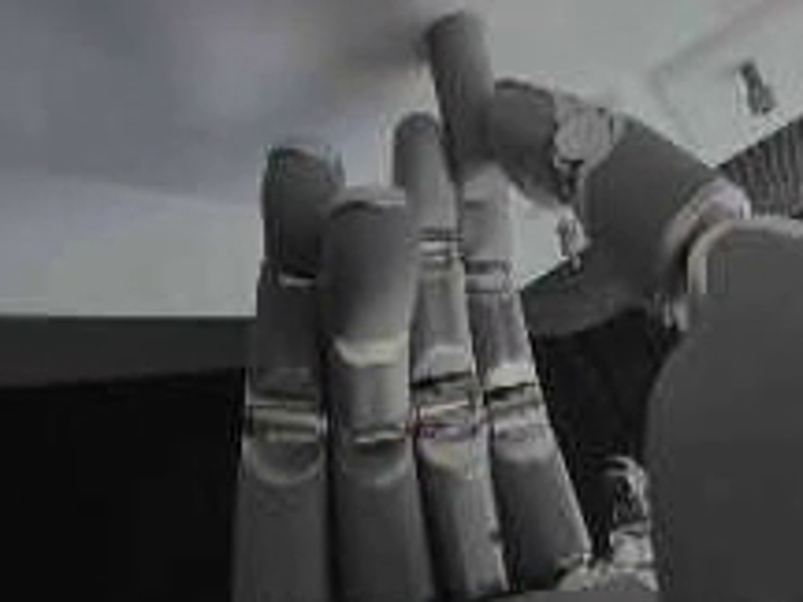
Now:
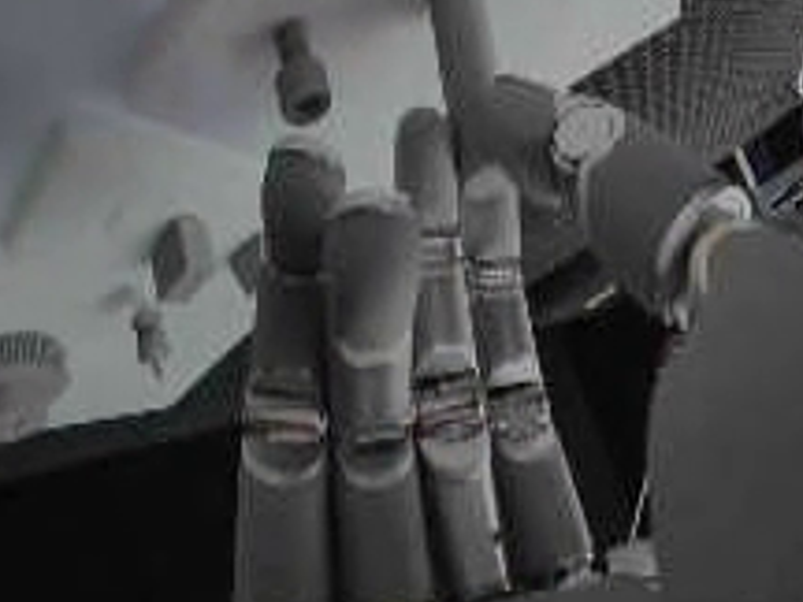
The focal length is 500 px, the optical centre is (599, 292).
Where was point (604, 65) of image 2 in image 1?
out of view
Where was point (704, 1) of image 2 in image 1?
out of view
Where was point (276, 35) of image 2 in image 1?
[738, 65]
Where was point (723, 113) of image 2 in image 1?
out of view
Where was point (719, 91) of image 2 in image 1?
out of view
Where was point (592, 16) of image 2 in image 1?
out of view
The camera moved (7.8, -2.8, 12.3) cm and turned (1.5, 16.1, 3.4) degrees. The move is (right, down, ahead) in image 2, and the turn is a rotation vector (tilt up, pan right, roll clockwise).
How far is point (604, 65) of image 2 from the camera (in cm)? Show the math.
Match in image 1: out of view, so can't triangulate
Depth by eye ≈ 23.7 cm
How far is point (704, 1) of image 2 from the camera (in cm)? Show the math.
Match in image 1: out of view, so can't triangulate
Depth by eye ≈ 23.5 cm
